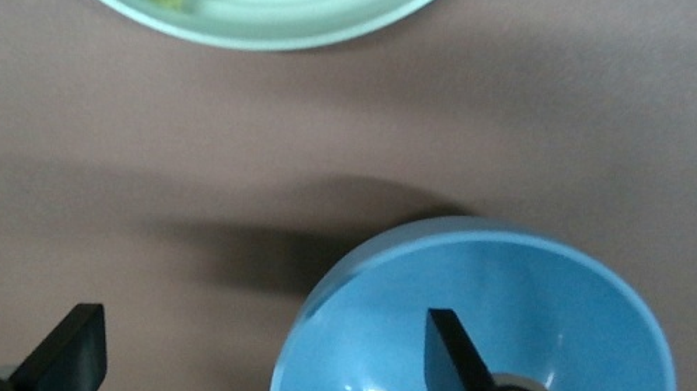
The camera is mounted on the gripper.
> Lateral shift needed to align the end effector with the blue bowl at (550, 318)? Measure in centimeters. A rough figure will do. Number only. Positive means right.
11
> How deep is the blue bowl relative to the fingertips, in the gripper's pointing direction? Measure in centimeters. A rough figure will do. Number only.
5
